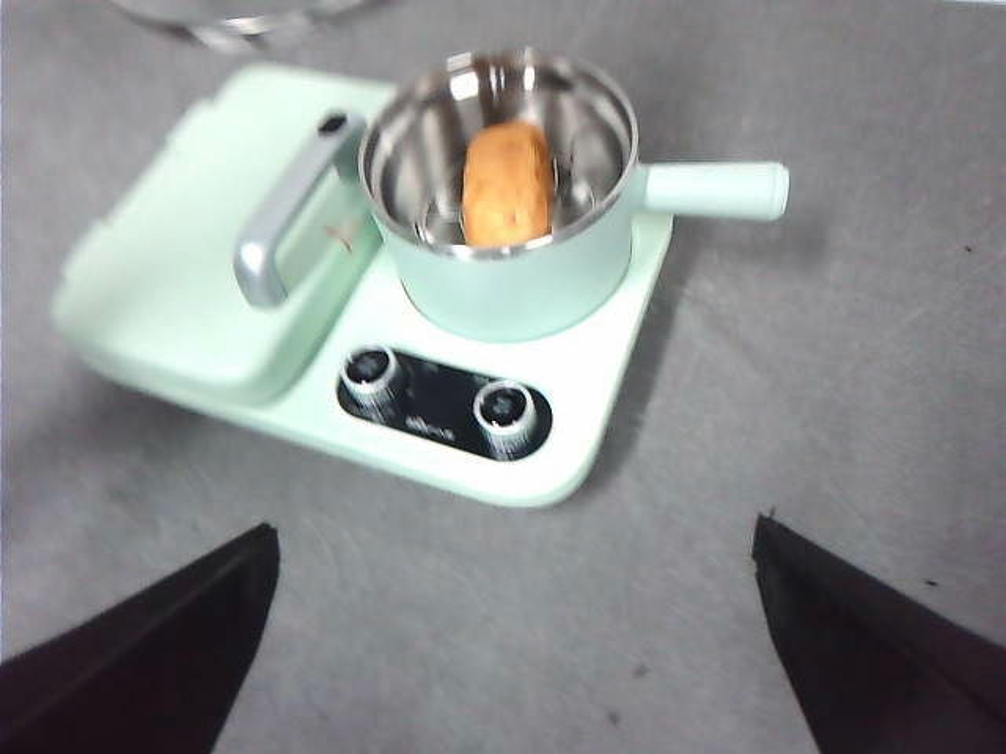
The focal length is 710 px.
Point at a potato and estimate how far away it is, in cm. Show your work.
Location: (506, 184)
Edge pixels: (462, 183), (554, 183)
Apparent span = 554 - 462 = 92 px
Real span ≈ 5.1 cm
Distance = focal length * real span / apparent span = 710 * 5.1 / 92 = 39.4 cm
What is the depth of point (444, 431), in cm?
40.1
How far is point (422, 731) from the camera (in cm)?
37.2
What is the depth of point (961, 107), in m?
0.562
